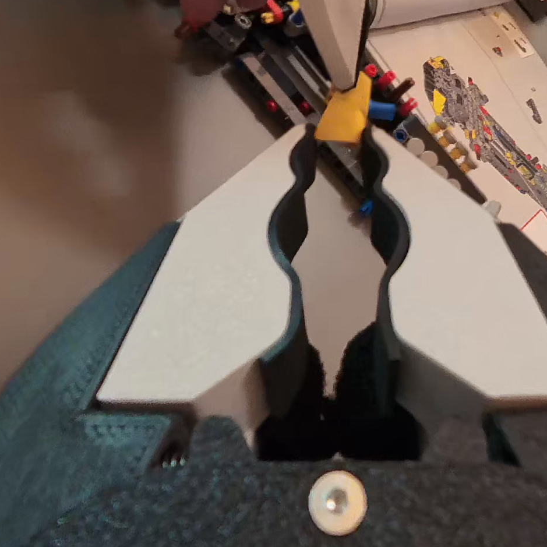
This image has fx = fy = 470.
Query: I'd like the distance from the camera to the spot at 209,50.
Result: Approx. 21 cm
Query: depth check: the spot at 475,24 beyond the spot at 378,60?
Result: Yes
Query: Find the distance between the spot at 395,98 and the camera.
Result: Approx. 20 cm
Query: What is the range offset of the spot at 350,69 behind the spot at 154,381?
Result: Approx. 5 cm
Query: What's the camera depth reading for the spot at 353,19?
Result: Approx. 12 cm
